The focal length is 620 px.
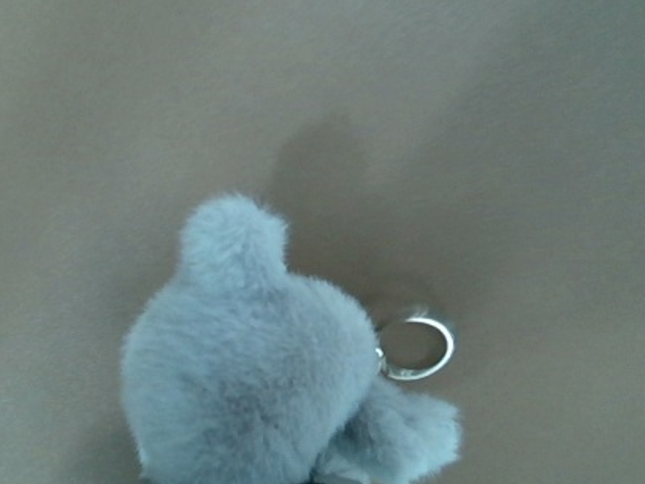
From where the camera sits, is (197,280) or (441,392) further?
(441,392)

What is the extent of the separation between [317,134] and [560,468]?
12.8cm

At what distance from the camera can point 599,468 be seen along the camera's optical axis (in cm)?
19.6

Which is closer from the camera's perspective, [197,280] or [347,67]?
[197,280]

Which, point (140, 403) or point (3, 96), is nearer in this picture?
point (140, 403)

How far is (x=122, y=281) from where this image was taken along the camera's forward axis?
0.616ft

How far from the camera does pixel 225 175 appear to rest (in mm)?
179

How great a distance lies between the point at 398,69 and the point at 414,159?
0.026m

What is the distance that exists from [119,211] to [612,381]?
157 millimetres

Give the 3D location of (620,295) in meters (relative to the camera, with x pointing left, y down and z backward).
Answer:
(-0.087, 0.016, -0.184)

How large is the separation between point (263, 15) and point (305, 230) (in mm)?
62

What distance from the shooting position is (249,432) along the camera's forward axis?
0.408ft

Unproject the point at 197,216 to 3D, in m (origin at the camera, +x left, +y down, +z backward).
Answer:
(0.029, -0.006, -0.142)

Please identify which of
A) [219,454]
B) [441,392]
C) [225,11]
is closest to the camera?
[219,454]

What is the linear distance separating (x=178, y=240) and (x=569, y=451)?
0.449 ft

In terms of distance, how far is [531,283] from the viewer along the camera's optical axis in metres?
0.184

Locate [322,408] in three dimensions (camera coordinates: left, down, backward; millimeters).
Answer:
(0, 36, -132)

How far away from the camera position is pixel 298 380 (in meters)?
0.131

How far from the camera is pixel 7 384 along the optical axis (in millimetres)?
198

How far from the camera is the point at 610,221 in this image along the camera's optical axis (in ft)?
0.586

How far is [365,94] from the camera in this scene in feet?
0.569

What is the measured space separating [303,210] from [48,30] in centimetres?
9.1

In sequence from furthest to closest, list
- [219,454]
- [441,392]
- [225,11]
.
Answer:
[441,392], [225,11], [219,454]
